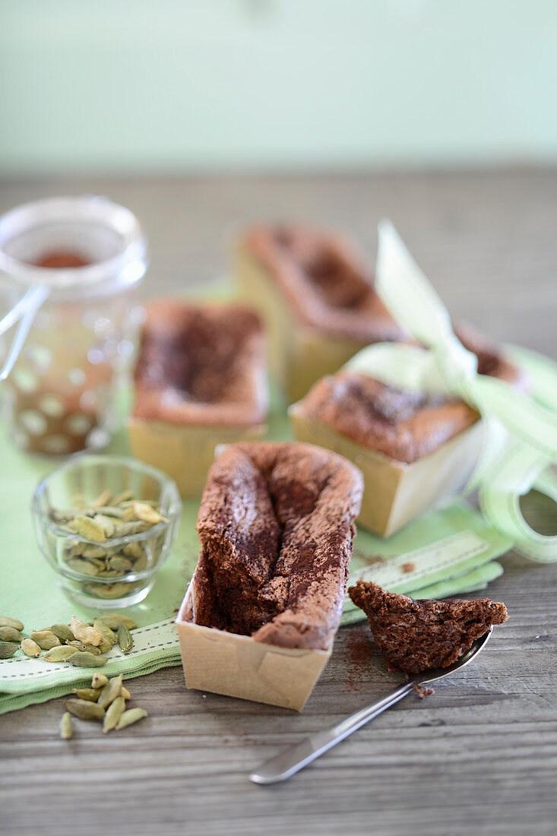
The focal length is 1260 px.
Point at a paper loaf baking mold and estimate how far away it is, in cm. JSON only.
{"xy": [269, 570], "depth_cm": 42.9}
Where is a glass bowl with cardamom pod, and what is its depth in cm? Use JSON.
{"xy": [106, 527], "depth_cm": 44.9}
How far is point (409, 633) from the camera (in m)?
0.433
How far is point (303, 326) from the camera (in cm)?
54.8
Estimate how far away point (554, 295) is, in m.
0.654
